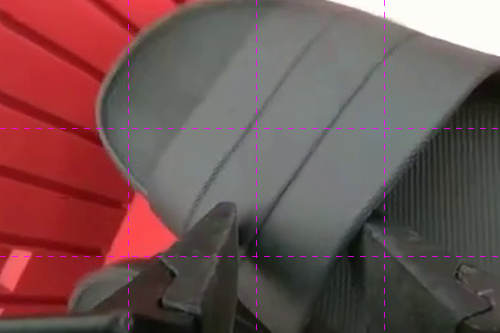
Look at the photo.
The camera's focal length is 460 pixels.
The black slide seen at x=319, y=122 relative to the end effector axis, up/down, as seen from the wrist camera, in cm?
Estimate: 2.1 centimeters up.
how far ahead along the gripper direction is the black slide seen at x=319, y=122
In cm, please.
Looks like 1.0 centimeters.
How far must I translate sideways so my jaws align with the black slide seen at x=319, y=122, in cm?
That's 0.6 centimeters to the right.
